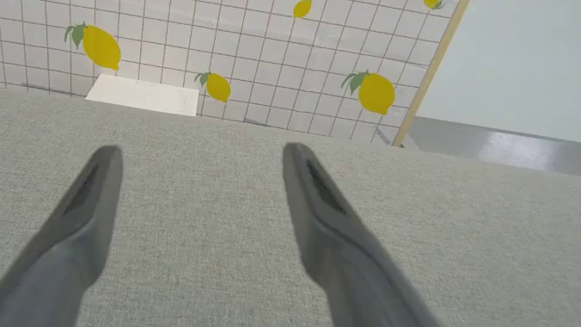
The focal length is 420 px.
* **depth excess of pixel [331, 128] over pixel [533, 306]:** 67.0 centimetres
* **distance from camera to pixel [505, 288]:** 29.7 centimetres
* **pixel [319, 244] z distance from camera:** 8.7 centimetres
